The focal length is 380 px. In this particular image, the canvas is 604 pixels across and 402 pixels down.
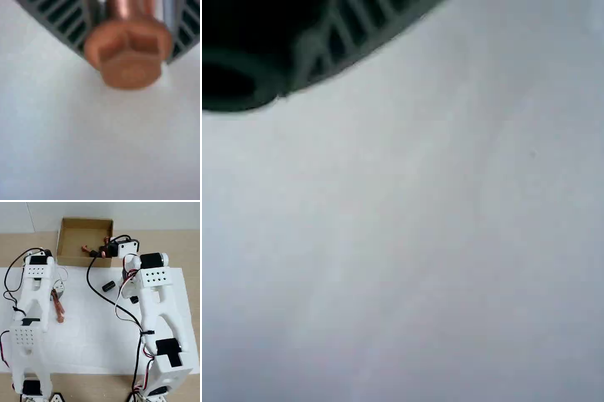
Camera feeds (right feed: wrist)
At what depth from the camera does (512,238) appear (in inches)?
8.95

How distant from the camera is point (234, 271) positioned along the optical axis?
227mm

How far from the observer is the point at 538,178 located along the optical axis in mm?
216

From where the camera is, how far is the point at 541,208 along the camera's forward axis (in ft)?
0.727

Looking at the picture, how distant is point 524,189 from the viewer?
0.218 meters

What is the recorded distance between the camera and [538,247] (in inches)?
9.04
